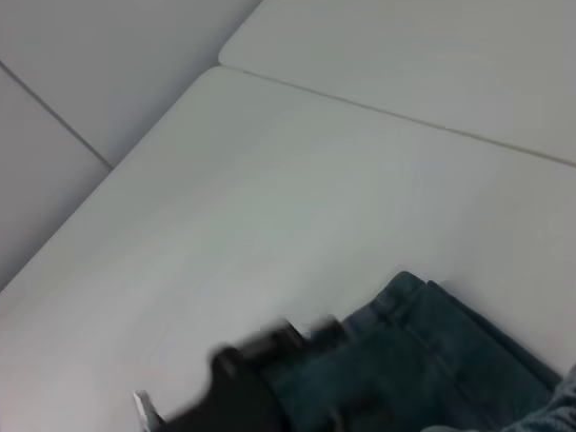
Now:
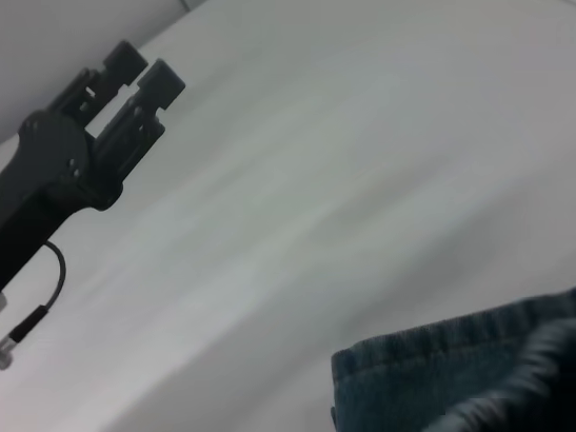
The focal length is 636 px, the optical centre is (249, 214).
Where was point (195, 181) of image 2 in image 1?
[135, 299]
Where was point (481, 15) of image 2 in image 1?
[311, 130]
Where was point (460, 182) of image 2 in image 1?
[312, 252]
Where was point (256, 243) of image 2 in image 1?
[184, 333]
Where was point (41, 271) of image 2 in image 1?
[31, 399]
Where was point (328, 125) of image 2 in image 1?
[222, 233]
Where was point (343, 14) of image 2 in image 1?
[221, 149]
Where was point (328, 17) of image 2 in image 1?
[211, 153]
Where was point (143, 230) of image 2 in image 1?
[103, 346]
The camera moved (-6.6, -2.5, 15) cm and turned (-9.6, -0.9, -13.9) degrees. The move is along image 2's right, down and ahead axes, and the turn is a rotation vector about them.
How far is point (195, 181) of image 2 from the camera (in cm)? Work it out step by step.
In image 1: (135, 299)
Lens distortion: small
Corrected for the turn = (135, 299) rotated by (9.6, 0.9, 13.9) degrees = (142, 164)
Parallax in x = 142 - 195 = -53 px
Pixels from centre = 142 - 249 = -107 px
Depth = (focal length × move right - pixels from centre × move ahead) / parallax = (636 × (-6.6) - (-107) × 15) / (-53) = (-4197.6 - (-1605)) / (-53) = -2592.6 / (-53) = 48.9 cm
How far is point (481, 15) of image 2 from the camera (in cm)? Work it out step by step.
In image 1: (311, 130)
Lens distortion: small
Corrected for the turn = (311, 130) rotated by (9.6, 0.9, 13.9) degrees = (356, 38)
Parallax in x = 356 - 481 = -125 px
Pixels from centre = 356 - 249 = 107 px
Depth = (focal length × move right - pixels from centre × move ahead) / parallax = (636 × (-6.6) - 107 × 15) / (-125) = (-4197.6 - 1605) / (-125) = -5802.6 / (-125) = 46.4 cm
